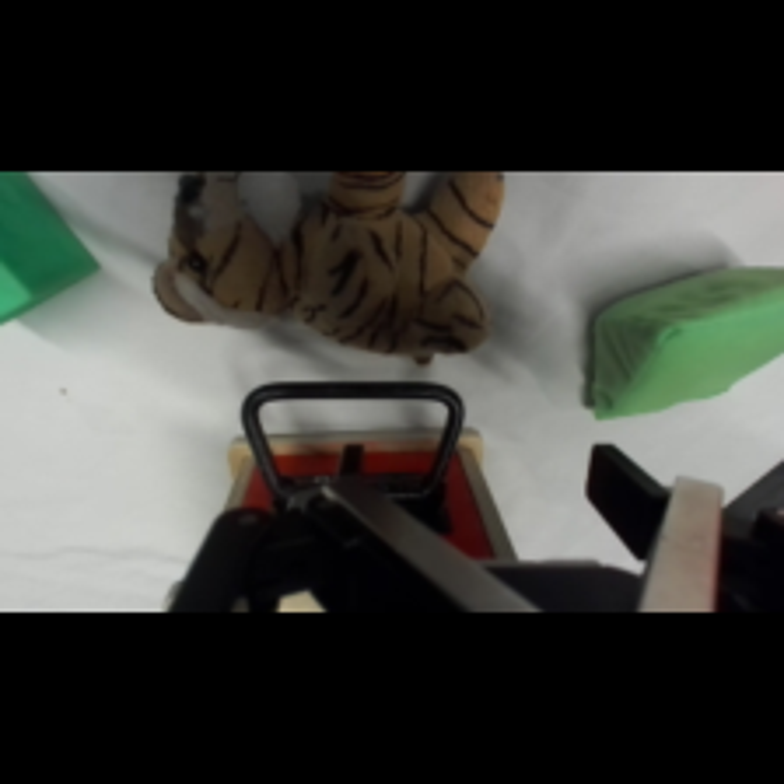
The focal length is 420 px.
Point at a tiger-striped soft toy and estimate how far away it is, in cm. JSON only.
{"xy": [362, 271], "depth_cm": 13.8}
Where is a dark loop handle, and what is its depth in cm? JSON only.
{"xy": [250, 411], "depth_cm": 19.6}
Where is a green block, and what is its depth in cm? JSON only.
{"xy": [694, 337], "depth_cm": 18.1}
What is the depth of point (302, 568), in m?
0.102
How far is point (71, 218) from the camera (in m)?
0.199
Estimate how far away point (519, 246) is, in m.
0.219
